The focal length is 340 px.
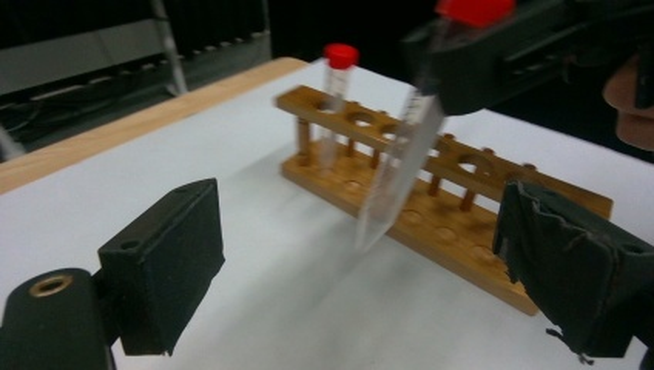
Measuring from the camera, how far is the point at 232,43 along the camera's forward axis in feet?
7.736

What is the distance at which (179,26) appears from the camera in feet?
6.674

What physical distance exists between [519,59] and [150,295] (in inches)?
4.61

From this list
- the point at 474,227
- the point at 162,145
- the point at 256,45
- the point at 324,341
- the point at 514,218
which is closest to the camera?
the point at 514,218

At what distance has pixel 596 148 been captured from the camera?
0.382m

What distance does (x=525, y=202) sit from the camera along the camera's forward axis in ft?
0.270

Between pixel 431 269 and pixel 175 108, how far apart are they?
0.412m

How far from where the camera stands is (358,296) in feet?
0.781

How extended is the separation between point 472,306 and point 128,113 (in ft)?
6.081

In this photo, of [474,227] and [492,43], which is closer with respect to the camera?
[492,43]

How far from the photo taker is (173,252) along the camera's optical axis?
7.2 cm

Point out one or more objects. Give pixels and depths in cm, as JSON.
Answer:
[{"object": "wooden rack", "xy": [455, 208], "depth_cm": 28.6}]

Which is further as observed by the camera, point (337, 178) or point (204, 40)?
point (204, 40)

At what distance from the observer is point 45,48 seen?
1.319 meters

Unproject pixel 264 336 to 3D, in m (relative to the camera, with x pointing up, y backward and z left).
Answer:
(-0.097, -0.215, 0.040)

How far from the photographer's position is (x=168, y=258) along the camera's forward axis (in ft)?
0.232

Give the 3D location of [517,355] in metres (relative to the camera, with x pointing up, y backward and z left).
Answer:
(-0.107, -0.209, -0.120)

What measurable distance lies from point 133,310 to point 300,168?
0.262 meters
